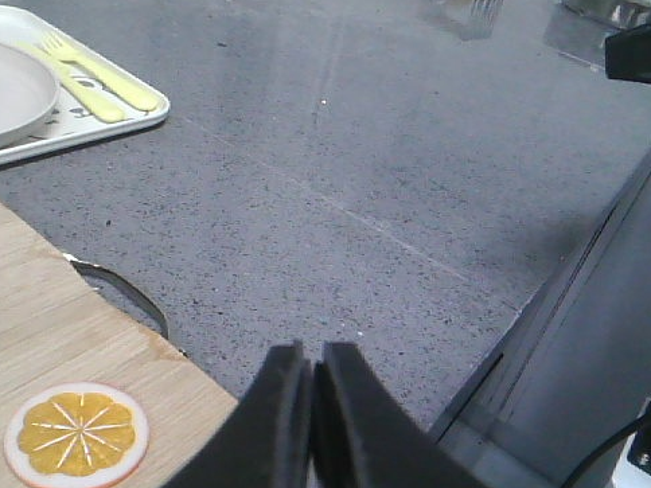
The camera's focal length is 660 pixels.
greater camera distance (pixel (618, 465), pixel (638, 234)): pixel (638, 234)
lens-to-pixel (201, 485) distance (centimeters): 7
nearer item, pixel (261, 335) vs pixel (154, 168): pixel (261, 335)
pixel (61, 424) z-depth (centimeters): 28
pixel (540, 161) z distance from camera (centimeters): 67
